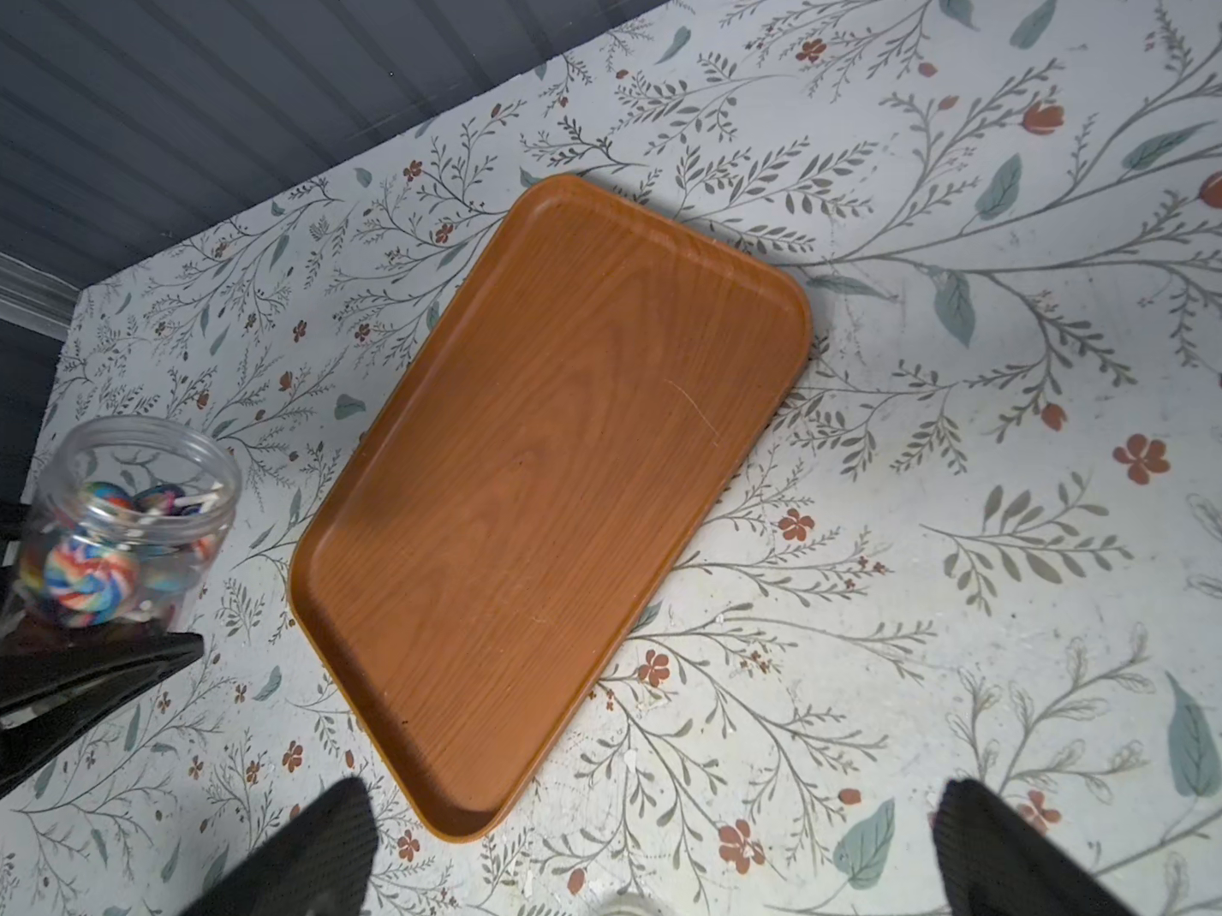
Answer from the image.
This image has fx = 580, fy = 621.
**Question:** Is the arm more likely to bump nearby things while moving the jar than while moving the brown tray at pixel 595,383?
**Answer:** no

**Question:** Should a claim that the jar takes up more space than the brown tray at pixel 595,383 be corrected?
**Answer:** yes

